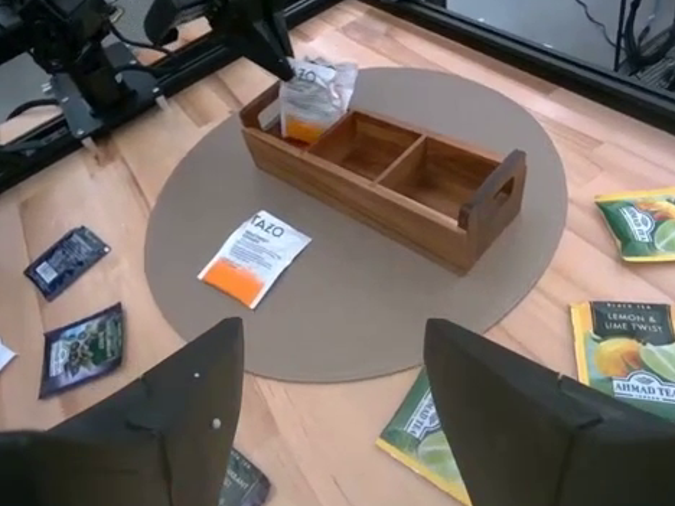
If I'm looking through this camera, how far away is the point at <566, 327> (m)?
Roughly 0.316 m
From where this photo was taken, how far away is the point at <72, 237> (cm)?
Roughly 46.7 cm
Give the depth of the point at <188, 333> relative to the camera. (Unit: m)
Roughly 0.367 m
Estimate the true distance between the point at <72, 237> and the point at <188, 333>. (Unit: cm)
Roughly 20.3 cm
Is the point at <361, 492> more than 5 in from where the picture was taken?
Yes
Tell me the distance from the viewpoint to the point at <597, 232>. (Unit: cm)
Roughly 35.6 cm
